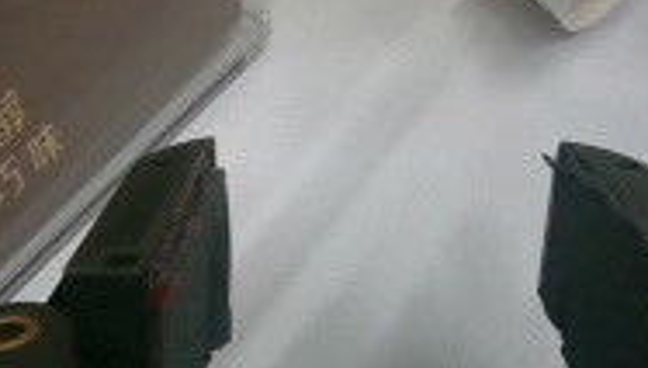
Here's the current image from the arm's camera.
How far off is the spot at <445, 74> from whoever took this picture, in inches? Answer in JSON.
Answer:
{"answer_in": 6.6}
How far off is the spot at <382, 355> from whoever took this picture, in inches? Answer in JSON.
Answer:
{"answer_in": 4.9}
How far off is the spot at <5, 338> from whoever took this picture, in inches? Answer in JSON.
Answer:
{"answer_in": 2.7}
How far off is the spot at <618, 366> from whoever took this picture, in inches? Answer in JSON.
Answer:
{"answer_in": 3.2}
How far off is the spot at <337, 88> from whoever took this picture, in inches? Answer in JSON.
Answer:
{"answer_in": 6.5}
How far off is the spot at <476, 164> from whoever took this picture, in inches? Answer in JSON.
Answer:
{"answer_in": 6.0}
